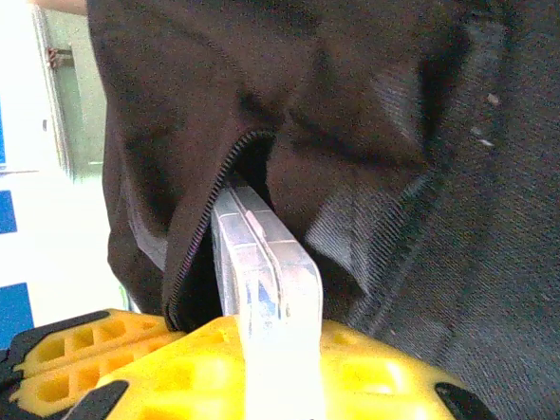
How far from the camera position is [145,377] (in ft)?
0.230

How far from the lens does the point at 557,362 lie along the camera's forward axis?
8.7 centimetres

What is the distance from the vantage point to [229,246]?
0.094 meters

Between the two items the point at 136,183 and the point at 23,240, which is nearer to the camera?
the point at 136,183

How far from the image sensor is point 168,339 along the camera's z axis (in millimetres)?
156

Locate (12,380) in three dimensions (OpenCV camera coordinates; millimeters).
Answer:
(-101, 65, 139)

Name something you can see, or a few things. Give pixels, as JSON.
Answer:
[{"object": "clear plastic case", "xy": [260, 264]}]

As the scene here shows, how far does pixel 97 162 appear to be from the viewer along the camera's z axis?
411mm

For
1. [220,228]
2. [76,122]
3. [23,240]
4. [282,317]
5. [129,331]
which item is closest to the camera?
[282,317]

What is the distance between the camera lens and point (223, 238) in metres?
0.101

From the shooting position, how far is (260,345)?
3.20 inches

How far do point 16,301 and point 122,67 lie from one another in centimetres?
76.5

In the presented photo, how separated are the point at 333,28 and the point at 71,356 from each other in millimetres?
154

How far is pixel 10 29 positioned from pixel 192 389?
609mm

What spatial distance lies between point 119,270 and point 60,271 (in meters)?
0.656

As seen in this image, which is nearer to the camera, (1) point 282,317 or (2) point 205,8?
(1) point 282,317

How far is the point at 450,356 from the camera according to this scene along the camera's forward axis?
4.17 inches

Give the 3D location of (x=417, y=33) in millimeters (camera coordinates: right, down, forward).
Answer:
(32, -41, 87)
